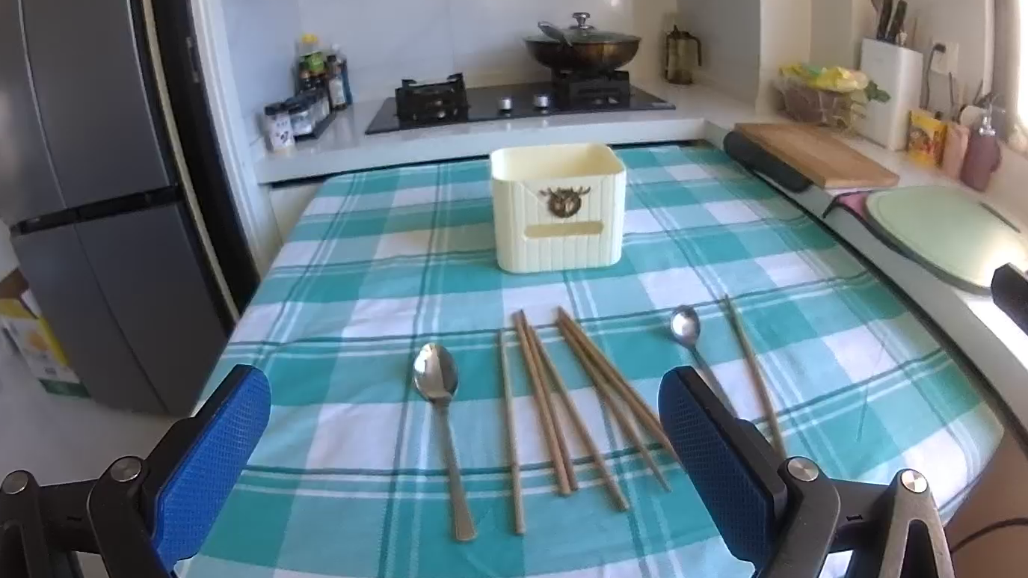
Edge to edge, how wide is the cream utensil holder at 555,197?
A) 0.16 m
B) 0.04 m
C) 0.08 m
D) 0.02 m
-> A
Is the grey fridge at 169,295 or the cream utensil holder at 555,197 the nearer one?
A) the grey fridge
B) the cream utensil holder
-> B
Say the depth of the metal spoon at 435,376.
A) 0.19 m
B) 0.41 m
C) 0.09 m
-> B
